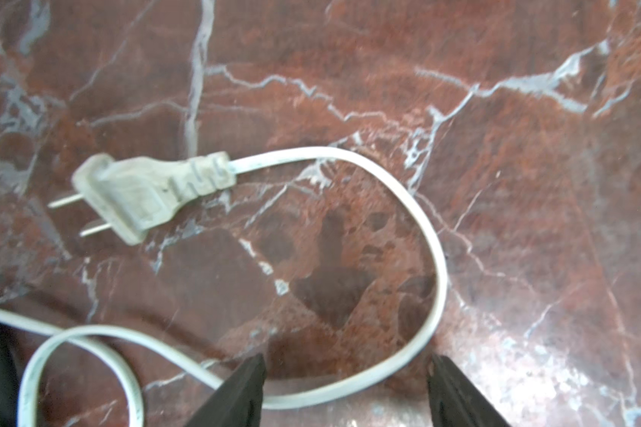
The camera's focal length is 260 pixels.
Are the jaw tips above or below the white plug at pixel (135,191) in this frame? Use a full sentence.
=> In the frame, the jaw tips are below the white plug at pixel (135,191).
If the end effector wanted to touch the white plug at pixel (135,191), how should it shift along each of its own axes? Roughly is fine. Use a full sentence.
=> Measured from the fingertips in the gripper frame, the white plug at pixel (135,191) lies 3 in left, 2 in up and 1 in forward.
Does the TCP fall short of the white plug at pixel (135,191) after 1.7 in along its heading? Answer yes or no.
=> no
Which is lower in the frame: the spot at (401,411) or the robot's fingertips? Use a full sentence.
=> In the frame, the spot at (401,411) appears lower than the robot's fingertips.
